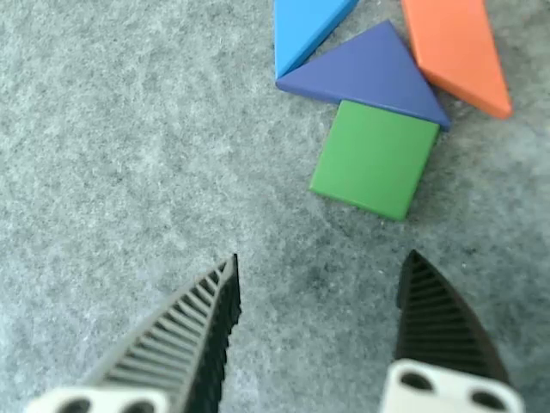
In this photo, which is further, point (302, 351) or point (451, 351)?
point (302, 351)

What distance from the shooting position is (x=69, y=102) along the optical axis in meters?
0.171

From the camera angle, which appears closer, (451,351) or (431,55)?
(451,351)

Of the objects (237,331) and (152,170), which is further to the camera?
(152,170)

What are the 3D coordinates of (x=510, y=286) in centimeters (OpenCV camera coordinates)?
(7.4, 2.6, 11.9)

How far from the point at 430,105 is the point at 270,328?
0.088 m

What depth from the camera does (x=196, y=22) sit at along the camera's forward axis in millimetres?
166

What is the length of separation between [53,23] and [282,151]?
0.128m

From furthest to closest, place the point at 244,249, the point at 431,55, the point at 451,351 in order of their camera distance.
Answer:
the point at 244,249 → the point at 431,55 → the point at 451,351

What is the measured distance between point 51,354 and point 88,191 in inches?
2.59

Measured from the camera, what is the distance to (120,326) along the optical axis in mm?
150

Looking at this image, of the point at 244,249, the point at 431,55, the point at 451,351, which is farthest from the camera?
the point at 244,249

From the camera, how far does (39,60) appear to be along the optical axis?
0.587 ft

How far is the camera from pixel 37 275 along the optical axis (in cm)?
16.0

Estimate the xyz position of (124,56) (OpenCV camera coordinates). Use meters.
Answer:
(-0.062, -0.063, 0.171)

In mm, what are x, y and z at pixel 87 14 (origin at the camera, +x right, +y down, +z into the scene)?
(-82, -86, 180)

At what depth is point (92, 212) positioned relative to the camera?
0.159 m

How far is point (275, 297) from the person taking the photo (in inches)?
5.30

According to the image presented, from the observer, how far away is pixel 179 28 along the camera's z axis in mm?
168

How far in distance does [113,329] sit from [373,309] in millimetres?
97

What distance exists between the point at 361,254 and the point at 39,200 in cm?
13.3

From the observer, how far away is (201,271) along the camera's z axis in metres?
0.145

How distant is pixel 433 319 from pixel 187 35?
14.3cm
